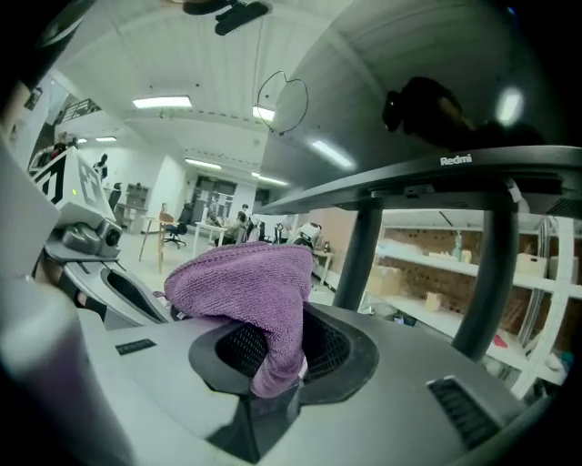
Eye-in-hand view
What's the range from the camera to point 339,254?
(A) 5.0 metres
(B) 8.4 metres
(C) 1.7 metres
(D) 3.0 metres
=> (D) 3.0 metres
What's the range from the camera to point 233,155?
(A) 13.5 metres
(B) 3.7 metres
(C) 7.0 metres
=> (B) 3.7 metres
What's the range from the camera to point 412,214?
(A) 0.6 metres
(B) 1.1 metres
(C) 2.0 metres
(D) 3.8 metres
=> (B) 1.1 metres
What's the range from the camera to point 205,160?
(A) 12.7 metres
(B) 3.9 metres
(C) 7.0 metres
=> (B) 3.9 metres
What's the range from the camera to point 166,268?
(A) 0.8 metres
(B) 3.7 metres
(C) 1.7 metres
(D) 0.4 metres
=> (C) 1.7 metres
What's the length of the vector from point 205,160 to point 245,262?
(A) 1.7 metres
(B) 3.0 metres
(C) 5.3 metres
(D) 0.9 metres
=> (C) 5.3 metres
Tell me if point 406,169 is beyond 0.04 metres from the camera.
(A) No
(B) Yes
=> (B) Yes
